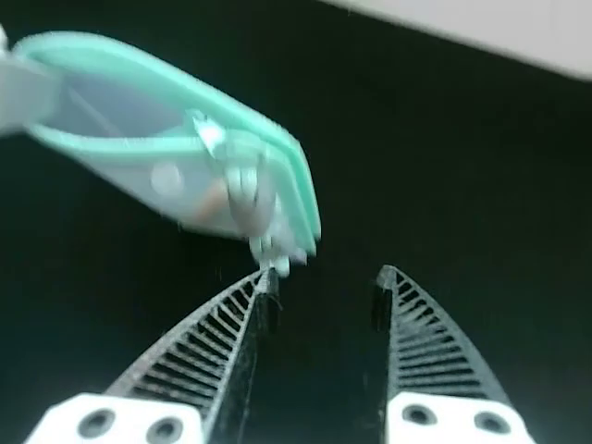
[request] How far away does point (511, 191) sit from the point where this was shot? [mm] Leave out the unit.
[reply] 371
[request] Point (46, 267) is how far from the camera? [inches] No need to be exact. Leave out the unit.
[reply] 14
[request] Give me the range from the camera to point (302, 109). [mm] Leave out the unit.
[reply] 414
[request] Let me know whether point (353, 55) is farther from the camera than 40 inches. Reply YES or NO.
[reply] NO.
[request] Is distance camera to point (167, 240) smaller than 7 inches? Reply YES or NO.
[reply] NO.
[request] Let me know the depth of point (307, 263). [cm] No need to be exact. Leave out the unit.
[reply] 35
